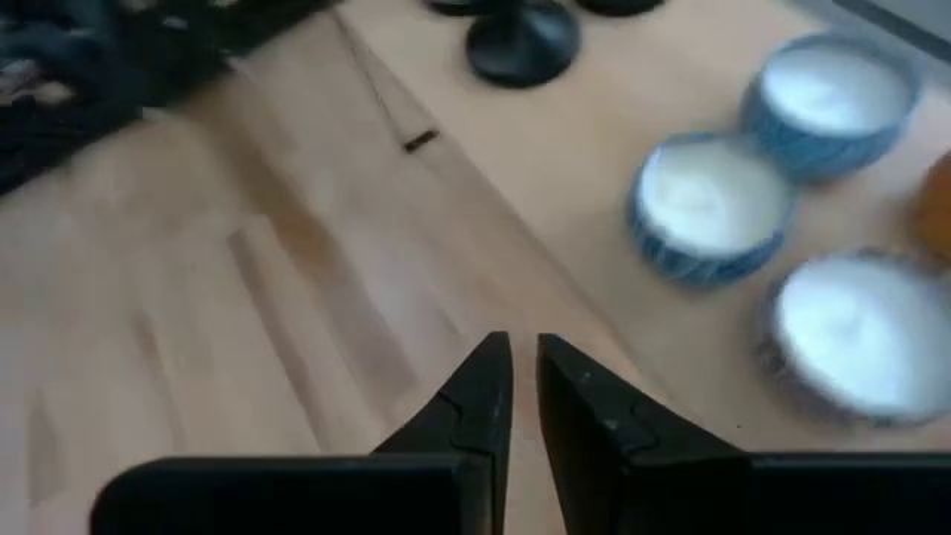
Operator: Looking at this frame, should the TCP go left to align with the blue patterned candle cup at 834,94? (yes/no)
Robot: No.
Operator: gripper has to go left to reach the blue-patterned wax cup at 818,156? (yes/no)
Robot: No.
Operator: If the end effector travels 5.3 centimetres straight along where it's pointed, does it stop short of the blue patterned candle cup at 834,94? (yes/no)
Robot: Yes.
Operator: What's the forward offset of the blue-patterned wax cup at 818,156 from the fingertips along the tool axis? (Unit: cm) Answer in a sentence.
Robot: I'd say 10.2 centimetres.
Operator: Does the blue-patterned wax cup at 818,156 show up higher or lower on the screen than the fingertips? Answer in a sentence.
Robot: The blue-patterned wax cup at 818,156 is higher in the image.
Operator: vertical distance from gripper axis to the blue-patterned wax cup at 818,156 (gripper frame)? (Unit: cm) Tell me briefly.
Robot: A correction of 3.0 centimetres up.
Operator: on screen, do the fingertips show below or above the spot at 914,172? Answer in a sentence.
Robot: The fingertips appear below the spot at 914,172 in the image.
